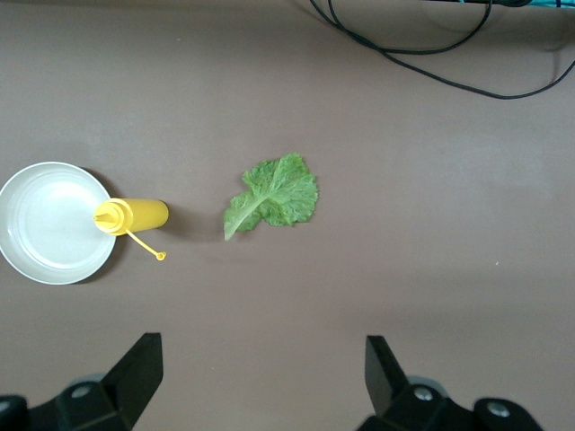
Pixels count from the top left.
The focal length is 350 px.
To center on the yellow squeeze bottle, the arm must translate left.
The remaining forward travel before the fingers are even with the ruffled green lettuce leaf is 15.7 in.
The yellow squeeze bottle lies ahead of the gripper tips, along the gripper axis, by 11.6 in.
